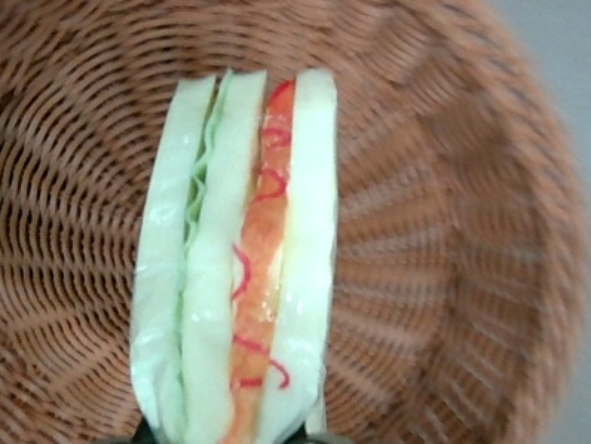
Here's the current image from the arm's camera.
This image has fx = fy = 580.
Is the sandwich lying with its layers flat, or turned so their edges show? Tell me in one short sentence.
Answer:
It is turned so the edges of its layers show.
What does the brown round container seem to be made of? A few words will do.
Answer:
Woven wicker or rattan
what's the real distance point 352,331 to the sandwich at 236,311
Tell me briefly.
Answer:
Roughly 5.5 inches.
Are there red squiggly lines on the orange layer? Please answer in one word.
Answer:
Yes
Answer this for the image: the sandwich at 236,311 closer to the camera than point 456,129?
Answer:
yes
